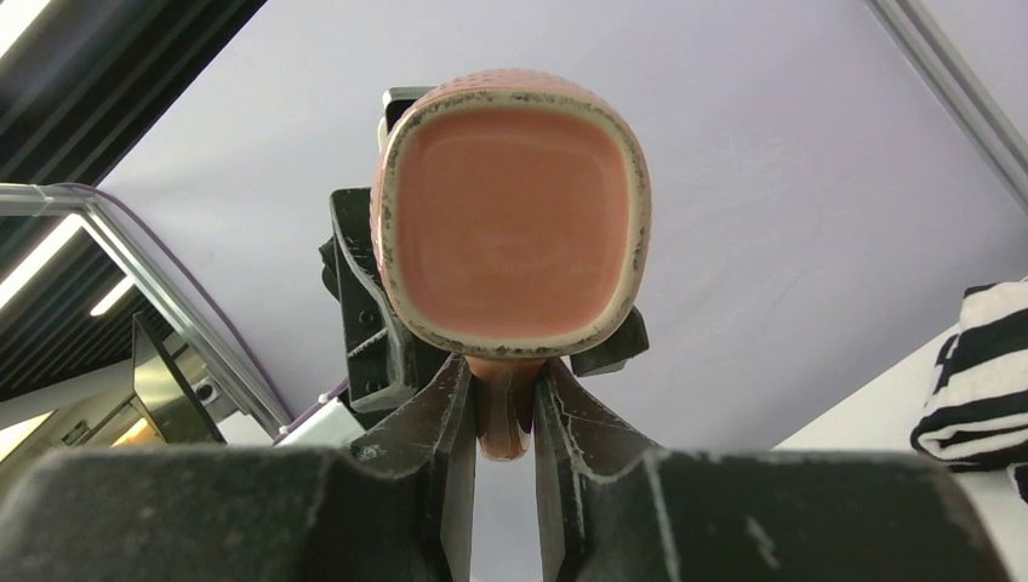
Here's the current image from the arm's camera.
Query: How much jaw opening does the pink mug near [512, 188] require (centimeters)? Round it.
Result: Somewhere near 5 centimeters.
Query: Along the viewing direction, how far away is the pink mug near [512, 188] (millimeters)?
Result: It's roughly 98 millimeters from the lens.
